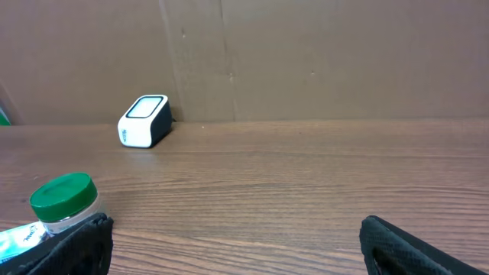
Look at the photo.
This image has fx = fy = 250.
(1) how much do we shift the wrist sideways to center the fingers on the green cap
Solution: 21.1 cm to the left
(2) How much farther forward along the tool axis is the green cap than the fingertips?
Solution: 16.2 cm
